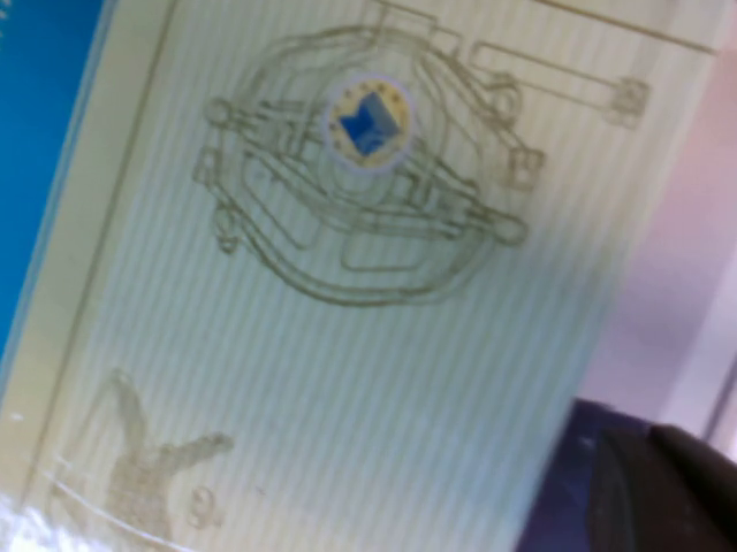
The distance between the lens and the spot at column 496, row 374 is 125mm.
Measured from the camera, the spot at column 491, row 363 sits behind the spot at column 706, row 510 by 37mm.
Measured from the camera, the spot at column 489, row 357 sits behind the spot at column 677, row 458 by 24mm.
The spot at column 656, row 481 sits 94mm from the camera.
The z-distance from the camera to the spot at column 686, row 516 is 85mm.
